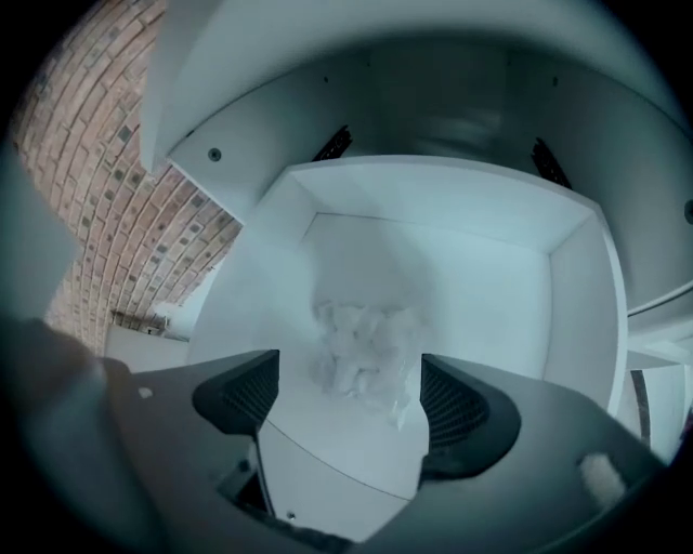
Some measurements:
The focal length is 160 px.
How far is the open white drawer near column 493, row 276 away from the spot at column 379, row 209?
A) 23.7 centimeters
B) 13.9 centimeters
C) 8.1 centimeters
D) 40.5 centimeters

B

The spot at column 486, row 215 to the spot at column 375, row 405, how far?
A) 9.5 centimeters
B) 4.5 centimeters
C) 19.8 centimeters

C

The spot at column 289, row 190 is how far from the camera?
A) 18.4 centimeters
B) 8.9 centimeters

A

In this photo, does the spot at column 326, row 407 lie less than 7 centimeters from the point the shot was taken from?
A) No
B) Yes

A

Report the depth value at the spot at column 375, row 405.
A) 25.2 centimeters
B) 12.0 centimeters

B

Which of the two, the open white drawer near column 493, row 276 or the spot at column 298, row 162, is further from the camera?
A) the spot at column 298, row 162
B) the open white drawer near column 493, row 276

A

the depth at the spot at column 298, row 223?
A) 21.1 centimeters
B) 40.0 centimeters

A

